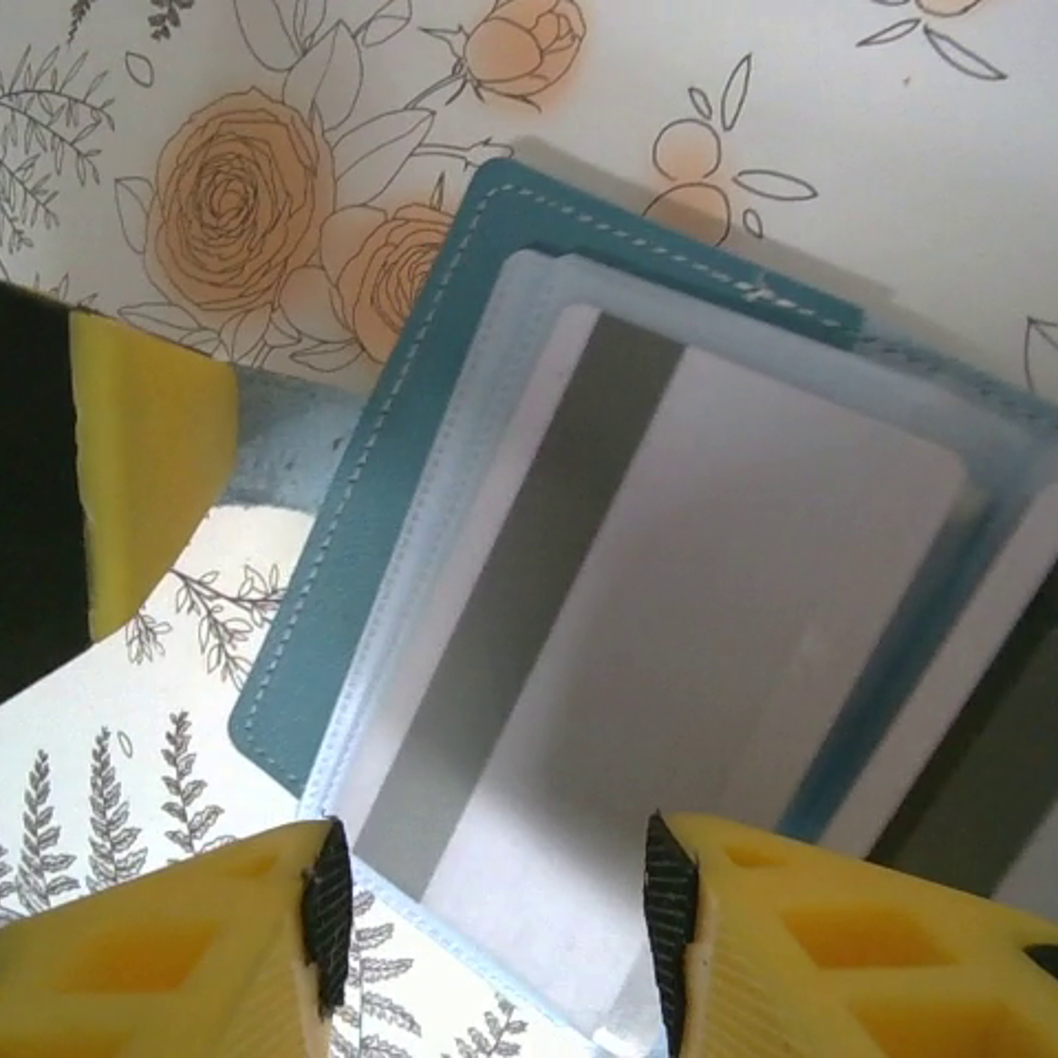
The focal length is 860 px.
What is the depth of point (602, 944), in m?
0.113
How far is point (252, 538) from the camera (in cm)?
15.0
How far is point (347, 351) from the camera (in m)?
0.143
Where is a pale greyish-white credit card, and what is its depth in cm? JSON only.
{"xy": [686, 552], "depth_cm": 10.8}
